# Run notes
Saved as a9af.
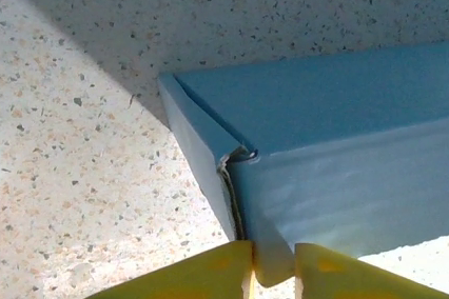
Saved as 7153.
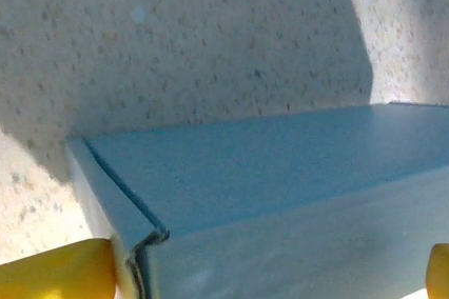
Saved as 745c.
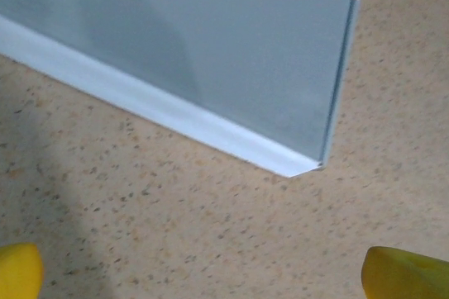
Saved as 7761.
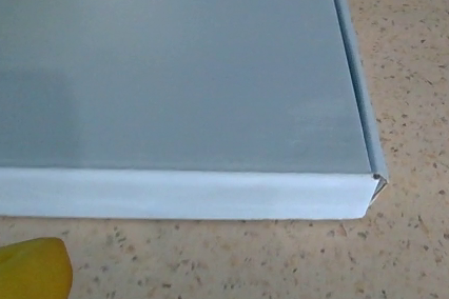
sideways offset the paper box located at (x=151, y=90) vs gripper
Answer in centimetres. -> left by 5.7 centimeters
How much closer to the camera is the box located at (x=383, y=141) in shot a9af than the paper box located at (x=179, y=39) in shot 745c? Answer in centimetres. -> 7.0 centimeters
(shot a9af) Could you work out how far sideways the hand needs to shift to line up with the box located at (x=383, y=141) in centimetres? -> right by 2.6 centimeters
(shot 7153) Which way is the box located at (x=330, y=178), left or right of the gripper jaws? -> right
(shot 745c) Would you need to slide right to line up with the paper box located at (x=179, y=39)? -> no
